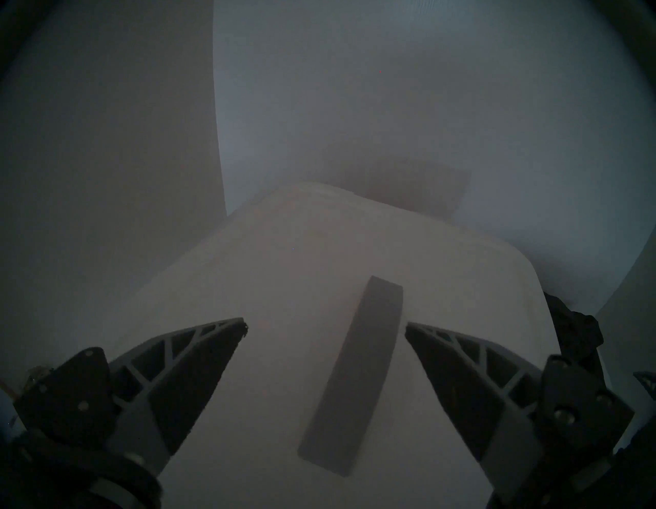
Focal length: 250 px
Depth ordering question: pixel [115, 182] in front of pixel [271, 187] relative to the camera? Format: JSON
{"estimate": true}
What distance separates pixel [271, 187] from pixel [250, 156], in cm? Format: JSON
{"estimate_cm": 7.4}
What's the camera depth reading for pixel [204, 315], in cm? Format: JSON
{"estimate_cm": 15.6}
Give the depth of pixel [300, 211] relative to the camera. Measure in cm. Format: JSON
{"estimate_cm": 26.3}
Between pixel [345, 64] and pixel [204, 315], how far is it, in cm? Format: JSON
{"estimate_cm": 40.8}
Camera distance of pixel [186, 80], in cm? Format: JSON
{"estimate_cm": 34.9}
